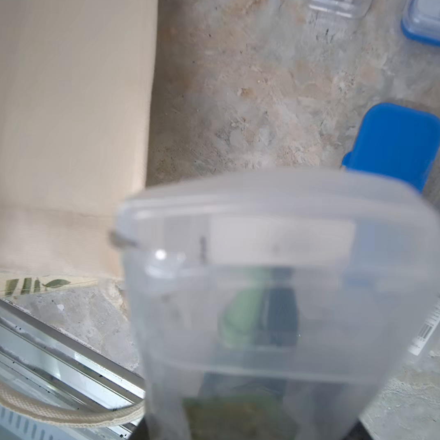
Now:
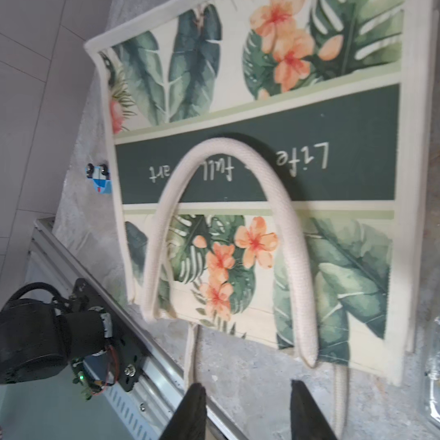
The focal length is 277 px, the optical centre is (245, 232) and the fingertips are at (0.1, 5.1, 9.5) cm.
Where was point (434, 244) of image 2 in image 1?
[257, 103]
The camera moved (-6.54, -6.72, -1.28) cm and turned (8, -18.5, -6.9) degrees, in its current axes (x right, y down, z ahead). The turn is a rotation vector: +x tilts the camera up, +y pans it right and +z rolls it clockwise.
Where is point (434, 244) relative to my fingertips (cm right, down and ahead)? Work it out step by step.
In image 1: (257, 103)
Lens distortion: small, but non-square pixels can throw off triangulation
Depth ≈ 22.5 cm
Right of the camera = (x − centre x) × depth / focal length = (434 − 245) × 22.5 / 277 = 15.4 cm
Down from the camera = (y − centre y) × depth / focal length = (244 − 232) × 22.5 / 277 = 1.0 cm
Offset = (right, down, depth) − fingertips = (15.4, 1.0, 22.5) − (0.1, 5.1, 9.5) = (15.3, -4.1, 13.0) cm
Between the fingers? no
